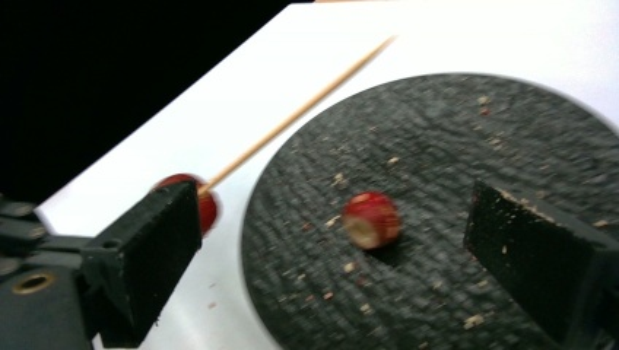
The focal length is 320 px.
Depth comparison of pixel 316,180 and pixel 554,264: the farther is pixel 316,180.
From the lens, pixel 491,26 is about twenty-eight centimetres away.
Pixel 102,92 and pixel 342,293 differ in depth, and the closer of them is pixel 342,293.
Between pixel 102,218 and pixel 184,130, the more distant from the lens is pixel 184,130.
The actual distance between pixel 491,26 and pixel 316,180 is close to twenty-one centimetres.
